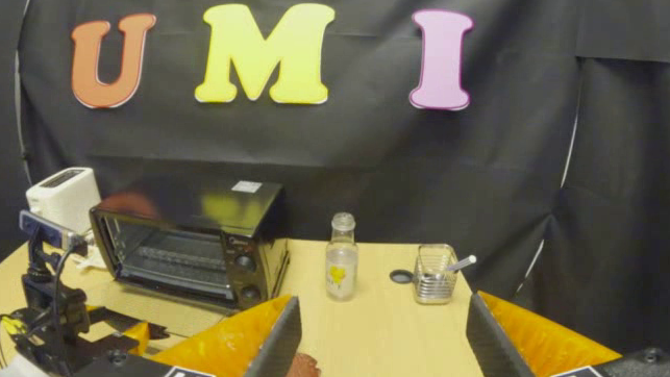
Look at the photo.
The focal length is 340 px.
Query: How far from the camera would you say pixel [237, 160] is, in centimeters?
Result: approx. 86.3 cm
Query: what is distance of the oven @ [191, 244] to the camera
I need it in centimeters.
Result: approx. 63.9 cm
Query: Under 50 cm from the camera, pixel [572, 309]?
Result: nope
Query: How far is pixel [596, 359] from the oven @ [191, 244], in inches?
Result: approx. 27.1 in
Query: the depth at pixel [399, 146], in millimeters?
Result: approx. 831 mm
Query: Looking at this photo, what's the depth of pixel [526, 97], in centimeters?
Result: approx. 76.0 cm
